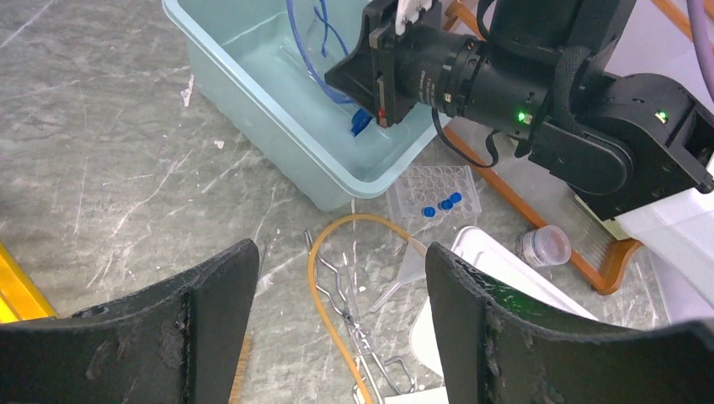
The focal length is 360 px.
[request] check: width of the small jar at 542,246 < 4cm? (yes/no)
[reply] No
[request] Ranking the small jar at 542,246 and the amber rubber tubing at 312,260 by distance from the camera, which comes out farther?
[reply] The small jar, by depth.
[request] how far between the blue-capped vials at 443,204 and the small jar at 542,246
[reply] About 19.4cm apart.
